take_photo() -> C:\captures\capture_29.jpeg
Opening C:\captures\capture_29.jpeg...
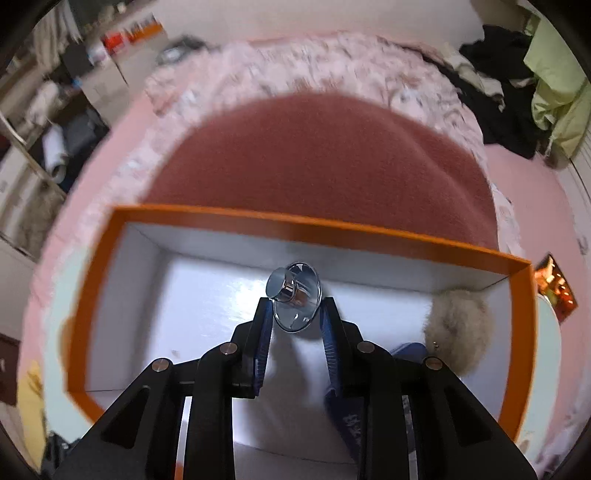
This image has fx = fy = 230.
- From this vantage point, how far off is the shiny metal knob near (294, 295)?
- Its depth is about 104mm.
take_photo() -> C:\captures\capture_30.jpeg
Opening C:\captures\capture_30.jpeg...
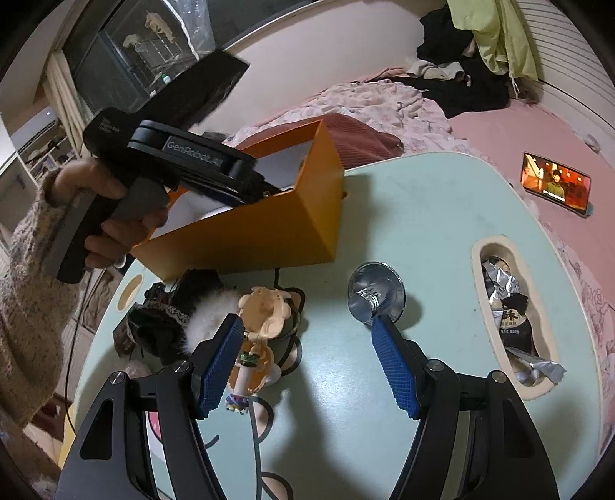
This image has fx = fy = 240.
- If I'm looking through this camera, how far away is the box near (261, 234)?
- Somewhere near 159mm.
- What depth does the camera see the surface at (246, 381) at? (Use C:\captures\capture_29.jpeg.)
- Estimated at 61mm.
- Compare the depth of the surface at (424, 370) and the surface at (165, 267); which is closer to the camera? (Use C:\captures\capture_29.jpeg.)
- The surface at (424, 370) is closer.
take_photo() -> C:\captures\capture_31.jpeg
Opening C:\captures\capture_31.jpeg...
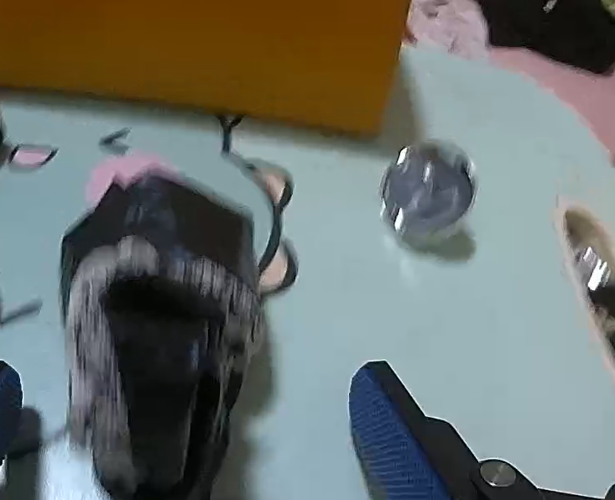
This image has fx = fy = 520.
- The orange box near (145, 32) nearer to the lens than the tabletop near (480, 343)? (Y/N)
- N
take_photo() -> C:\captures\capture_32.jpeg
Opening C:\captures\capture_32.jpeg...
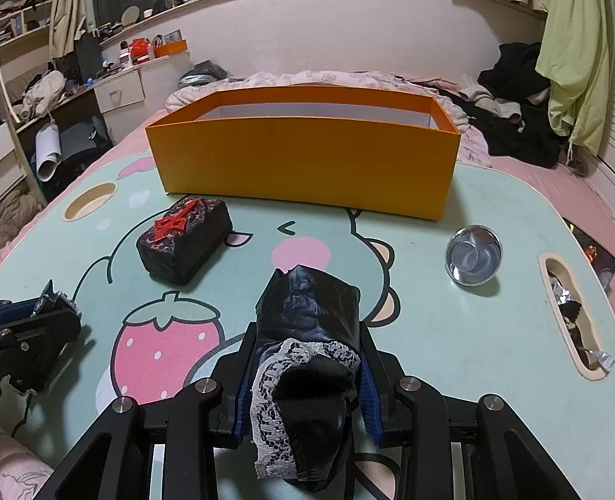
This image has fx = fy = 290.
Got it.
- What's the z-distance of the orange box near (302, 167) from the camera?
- The orange box near (302, 167) sits about 184mm away.
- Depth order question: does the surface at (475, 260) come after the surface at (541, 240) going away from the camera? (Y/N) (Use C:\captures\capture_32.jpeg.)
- N
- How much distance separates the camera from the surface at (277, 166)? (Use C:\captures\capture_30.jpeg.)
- About 247mm from the camera.
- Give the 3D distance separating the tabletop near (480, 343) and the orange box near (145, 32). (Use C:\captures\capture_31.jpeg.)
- approx 163mm
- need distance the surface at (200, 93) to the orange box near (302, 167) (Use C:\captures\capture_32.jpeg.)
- About 1041mm.
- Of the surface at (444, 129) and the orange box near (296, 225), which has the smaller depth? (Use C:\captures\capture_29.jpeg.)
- The orange box near (296, 225) is in front.
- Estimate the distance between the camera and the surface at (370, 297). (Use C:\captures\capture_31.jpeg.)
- Its depth is about 158mm.
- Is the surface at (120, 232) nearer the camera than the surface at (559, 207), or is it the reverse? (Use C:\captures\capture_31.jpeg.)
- I'd say the surface at (120, 232).
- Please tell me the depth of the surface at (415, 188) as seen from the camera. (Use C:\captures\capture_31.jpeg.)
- Around 170mm.
